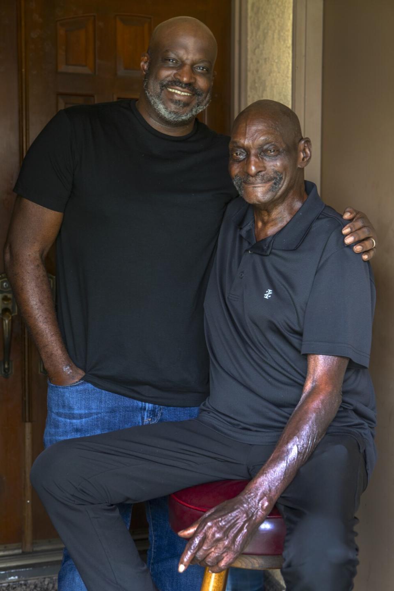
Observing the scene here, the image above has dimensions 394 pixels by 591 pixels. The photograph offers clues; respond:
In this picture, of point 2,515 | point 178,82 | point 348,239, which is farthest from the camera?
point 2,515

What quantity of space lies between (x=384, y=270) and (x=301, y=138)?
21.3 inches

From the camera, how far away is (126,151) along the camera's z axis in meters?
2.19

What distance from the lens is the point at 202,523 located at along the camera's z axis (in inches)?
60.2

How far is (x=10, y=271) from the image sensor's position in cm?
217

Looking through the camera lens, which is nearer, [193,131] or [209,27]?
[193,131]

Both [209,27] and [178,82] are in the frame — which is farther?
[209,27]

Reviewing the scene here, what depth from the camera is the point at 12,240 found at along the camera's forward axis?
2.15 meters

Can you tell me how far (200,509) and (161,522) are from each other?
0.78 metres

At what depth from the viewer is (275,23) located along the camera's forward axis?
271 centimetres

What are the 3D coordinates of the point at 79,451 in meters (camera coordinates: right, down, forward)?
(-0.29, 0.39, 1.74)

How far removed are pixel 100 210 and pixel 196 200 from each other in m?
0.30

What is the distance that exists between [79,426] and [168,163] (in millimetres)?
870

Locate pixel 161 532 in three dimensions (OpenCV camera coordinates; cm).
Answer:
(-12, 81, 238)

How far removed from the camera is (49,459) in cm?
174

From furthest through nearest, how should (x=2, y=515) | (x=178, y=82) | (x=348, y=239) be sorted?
(x=2, y=515), (x=178, y=82), (x=348, y=239)

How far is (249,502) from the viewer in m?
1.54

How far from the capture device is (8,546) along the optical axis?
2840 mm

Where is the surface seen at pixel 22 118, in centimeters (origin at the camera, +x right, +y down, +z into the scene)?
(-67, -68, 268)

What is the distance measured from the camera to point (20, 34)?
2650mm

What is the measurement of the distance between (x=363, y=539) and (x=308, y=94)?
5.16ft

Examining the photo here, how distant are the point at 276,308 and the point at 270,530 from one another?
0.56m

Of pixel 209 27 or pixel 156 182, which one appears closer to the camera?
pixel 156 182
